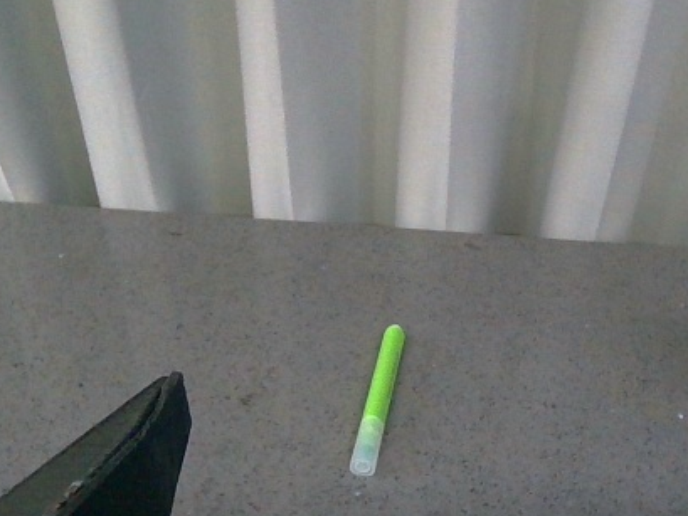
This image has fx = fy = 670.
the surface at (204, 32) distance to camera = 0.631 metres.
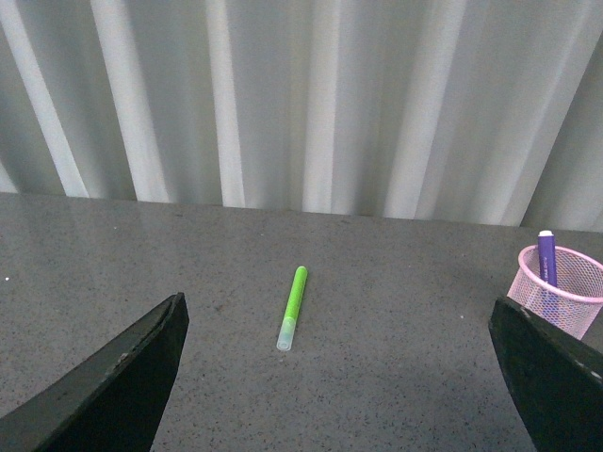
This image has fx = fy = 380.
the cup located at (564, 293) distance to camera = 0.361 metres.
